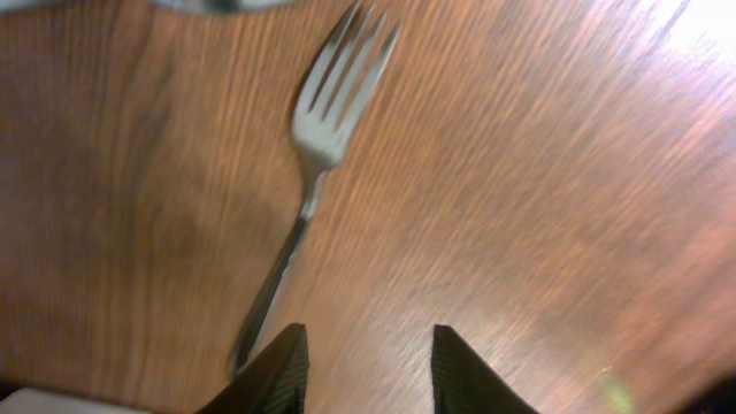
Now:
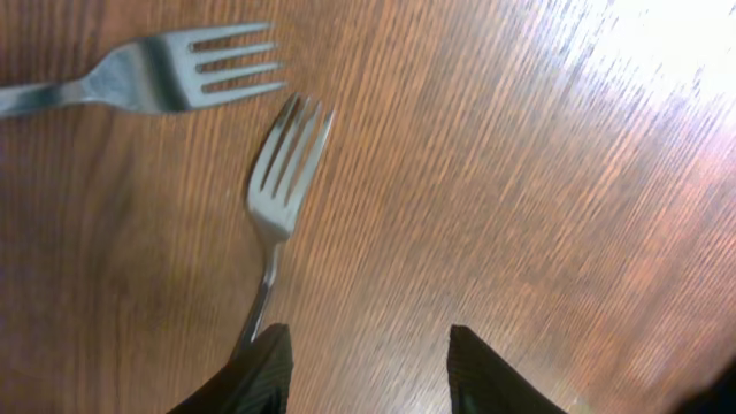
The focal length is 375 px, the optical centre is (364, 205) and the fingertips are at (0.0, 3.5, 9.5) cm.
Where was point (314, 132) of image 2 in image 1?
[374, 50]
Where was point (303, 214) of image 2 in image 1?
[352, 142]
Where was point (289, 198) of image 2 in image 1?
[340, 123]
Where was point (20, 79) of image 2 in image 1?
out of view
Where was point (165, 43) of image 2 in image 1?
out of view
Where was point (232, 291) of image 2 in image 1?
[268, 222]
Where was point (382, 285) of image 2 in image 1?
[425, 229]
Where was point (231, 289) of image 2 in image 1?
[267, 219]
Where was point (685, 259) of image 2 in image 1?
out of view
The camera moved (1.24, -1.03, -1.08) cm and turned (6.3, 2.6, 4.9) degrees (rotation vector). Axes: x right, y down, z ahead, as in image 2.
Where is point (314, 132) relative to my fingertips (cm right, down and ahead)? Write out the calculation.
Match in image 1: (374, 50)
Lens distortion: small
Corrected for the turn = (374, 50) rotated by (-6.3, -2.6, -4.9) degrees = (346, 97)
Parallax in y = 97 - 132 = -35 px
Pixels from centre = 97 - 205 = -108 px
Depth = (focal length × move down - pixels from centre × move ahead) / parallax = (375 × (-1.03) - (-108) × (-1.08)) / (-35) = (-386.25 - 116.64) / (-35) = -502.89 / (-35) = 14.4 cm
Right of the camera = (x - centre x) × depth / focal length = (314 - 364) × 14.4 / 375 = -1.9 cm
Down from the camera = (y - centre y) × depth / focal length = (132 - 205) × 14.4 / 375 = -2.8 cm
From the fingertips = (right, down, depth) - fingertips = (-1.9, -2.8, 14.4) - (0.0, 3.5, 9.5) = (-1.9, -6.3, 4.9) cm
Between the fingers? no
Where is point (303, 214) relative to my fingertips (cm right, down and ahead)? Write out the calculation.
Match in image 1: (352, 142)
Lens distortion: small
Corrected for the turn = (352, 142) rotated by (-6.3, -2.6, -4.9) degrees = (332, 186)
Parallax in x = 332 - 303 = 29 px
Pixels from centre = 332 - 364 = -32 px
Depth = (focal length × move right - pixels from centre × move ahead) / parallax = (375 × 1.24 - (-32) × (-1.08)) / 29 = (465 - 34.56) / 29 = 430.44 / 29 = 14.8 cm
Right of the camera = (x - centre x) × depth / focal length = (303 - 364) × 14.8 / 375 = -2.4 cm
Down from the camera = (y - centre y) × depth / focal length = (214 - 205) × 14.8 / 375 = 0.4 cm
From the fingertips = (right, down, depth) - fingertips = (-2.4, 0.4, 14.8) - (0.0, 3.5, 9.5) = (-2.4, -3.1, 5.3) cm
Between the fingers? no
